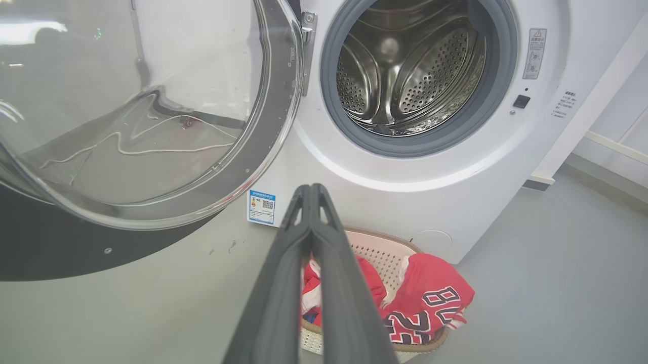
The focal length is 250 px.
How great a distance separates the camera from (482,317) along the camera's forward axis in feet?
1.986

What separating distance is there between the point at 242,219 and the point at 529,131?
72.2cm

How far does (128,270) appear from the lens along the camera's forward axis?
1.813 ft

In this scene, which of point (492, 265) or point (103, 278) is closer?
point (103, 278)

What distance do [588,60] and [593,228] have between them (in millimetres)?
1040

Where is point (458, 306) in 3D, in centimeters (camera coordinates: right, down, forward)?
(22.3, 21.7, 40.0)

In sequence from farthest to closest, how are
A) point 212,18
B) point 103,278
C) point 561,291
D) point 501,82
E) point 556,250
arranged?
point 556,250, point 561,291, point 103,278, point 501,82, point 212,18

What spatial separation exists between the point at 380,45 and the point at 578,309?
3.190 feet

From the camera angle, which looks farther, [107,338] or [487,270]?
[487,270]

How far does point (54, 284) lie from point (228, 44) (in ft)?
2.119

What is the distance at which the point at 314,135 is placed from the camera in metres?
0.540

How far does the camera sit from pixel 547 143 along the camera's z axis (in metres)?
0.463

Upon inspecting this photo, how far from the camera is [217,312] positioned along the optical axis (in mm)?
516

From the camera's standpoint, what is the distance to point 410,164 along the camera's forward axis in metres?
0.545

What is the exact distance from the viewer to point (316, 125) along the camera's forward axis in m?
0.528

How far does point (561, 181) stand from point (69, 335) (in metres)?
2.020

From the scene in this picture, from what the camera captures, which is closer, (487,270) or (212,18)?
(212,18)

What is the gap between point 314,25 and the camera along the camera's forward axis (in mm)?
424

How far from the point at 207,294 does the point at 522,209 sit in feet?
4.006

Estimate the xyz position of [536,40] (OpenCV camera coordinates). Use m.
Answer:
(0.354, -0.223, 0.391)

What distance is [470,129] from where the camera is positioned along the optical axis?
489 mm

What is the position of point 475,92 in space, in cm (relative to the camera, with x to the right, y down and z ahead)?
(29.4, -15.9, 47.0)

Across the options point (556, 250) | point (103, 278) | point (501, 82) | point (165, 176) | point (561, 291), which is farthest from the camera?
point (556, 250)
